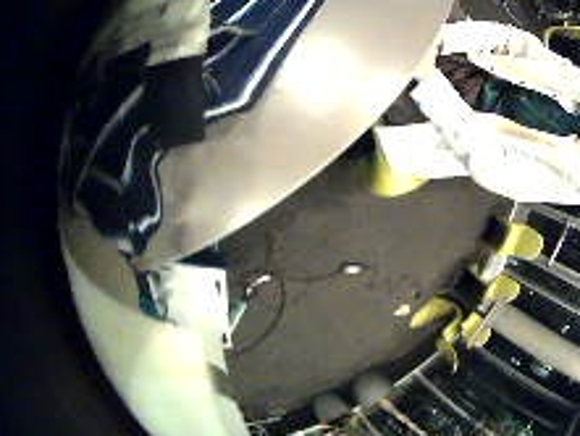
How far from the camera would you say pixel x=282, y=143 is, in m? Roughly 0.21 m
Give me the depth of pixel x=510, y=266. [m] Roughly 1.99 m
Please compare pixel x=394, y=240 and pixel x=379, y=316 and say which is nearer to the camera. Pixel x=394, y=240
